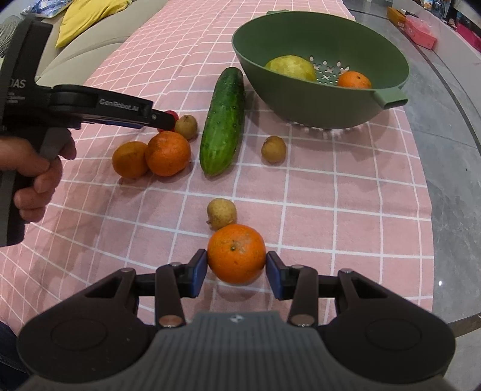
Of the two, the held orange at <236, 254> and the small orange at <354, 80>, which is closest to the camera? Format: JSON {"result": "held orange"}
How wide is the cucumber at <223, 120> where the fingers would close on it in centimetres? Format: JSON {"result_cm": 3.8}
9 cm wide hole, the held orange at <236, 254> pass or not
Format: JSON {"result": true}
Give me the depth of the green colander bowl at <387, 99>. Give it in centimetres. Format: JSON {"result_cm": 13.4}
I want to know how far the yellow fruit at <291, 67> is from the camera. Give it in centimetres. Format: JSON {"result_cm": 19.2}
